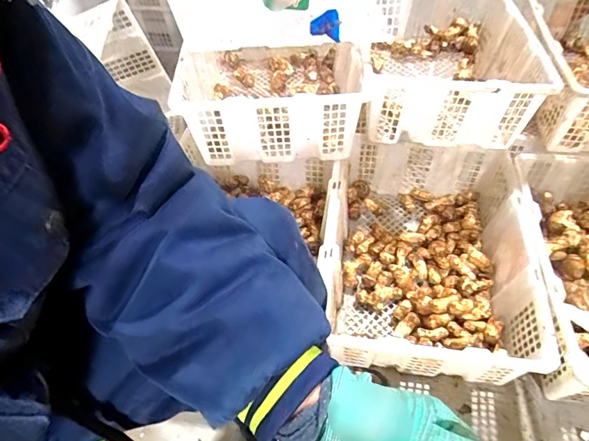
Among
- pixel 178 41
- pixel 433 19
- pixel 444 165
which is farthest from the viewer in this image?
pixel 178 41

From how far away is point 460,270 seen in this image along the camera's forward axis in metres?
0.806

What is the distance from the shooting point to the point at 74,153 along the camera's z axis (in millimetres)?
232

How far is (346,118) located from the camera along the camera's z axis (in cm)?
75.0

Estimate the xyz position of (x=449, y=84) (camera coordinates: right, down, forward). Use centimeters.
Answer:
(27.1, -23.9, 70.5)

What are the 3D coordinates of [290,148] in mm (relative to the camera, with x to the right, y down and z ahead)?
(-7, -145, 816)

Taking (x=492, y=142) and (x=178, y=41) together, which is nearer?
(x=492, y=142)

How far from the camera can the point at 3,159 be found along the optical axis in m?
0.163

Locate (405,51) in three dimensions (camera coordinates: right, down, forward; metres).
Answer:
(0.293, -0.443, 1.060)

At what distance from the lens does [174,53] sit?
4.733 feet

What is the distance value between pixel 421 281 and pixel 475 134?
31.3 cm

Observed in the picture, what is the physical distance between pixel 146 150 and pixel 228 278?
10.1cm

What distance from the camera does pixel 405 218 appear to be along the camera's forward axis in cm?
93.0

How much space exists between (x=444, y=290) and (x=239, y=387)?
0.631 metres

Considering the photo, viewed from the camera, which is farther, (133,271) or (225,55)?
(225,55)

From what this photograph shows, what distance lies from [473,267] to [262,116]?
505 millimetres

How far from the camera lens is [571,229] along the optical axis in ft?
2.414

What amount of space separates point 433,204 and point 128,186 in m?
0.791

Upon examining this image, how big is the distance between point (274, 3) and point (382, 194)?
0.482 meters

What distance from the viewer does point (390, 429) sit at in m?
0.235

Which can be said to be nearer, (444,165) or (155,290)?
(155,290)

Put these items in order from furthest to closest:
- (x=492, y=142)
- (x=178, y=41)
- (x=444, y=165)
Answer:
(x=178, y=41), (x=444, y=165), (x=492, y=142)

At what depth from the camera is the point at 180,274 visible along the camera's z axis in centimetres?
27.0
